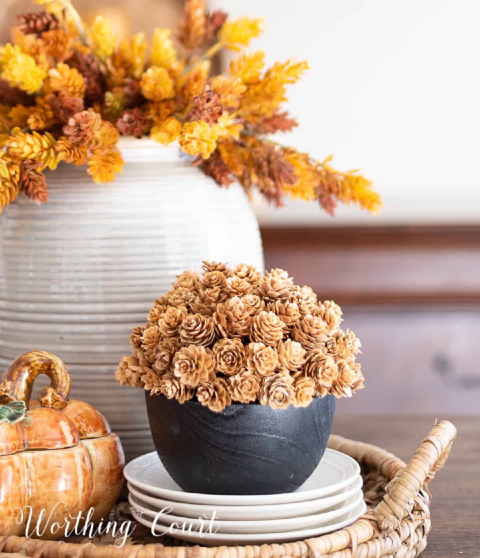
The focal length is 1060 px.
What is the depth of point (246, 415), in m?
0.714
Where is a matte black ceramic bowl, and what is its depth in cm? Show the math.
Pixel: (239, 443)
Opposite edges: (153, 442), (326, 445)
Span in pixels = √((326 − 153)² + (445 − 442)²) = 173 px
Actual span ≈ 11.9 cm
Distance = focal length × actual span ÷ span in pixels = 1060 × 11.9 ÷ 173 = 72.9 cm
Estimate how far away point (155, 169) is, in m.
0.904
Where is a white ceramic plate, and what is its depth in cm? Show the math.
Pixel: (252, 537)
Opposite edges: (138, 522), (364, 511)
Span in pixels = √((364 − 138)² + (522 − 511)²) = 226 px
Actual span ≈ 15.2 cm
Distance = focal length × actual span ÷ span in pixels = 1060 × 15.2 ÷ 226 = 71.3 cm
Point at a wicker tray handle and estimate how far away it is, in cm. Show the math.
Pixel: (416, 476)
Opposite edges: (380, 528), (451, 423)
Span in pixels = √((451 − 380)² + (528 − 423)²) = 127 px
Actual span ≈ 8.9 cm
Distance = focal length × actual span ÷ span in pixels = 1060 × 8.9 ÷ 127 = 74.3 cm
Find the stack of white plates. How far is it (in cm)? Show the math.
Pixel: (248, 511)
Opposite edges: (131, 508), (364, 504)
Span in pixels = √((364 − 131)² + (508 − 504)²) = 233 px
Actual span ≈ 16.0 cm
Distance = focal length × actual span ÷ span in pixels = 1060 × 16.0 ÷ 233 = 72.8 cm
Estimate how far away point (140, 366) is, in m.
0.761
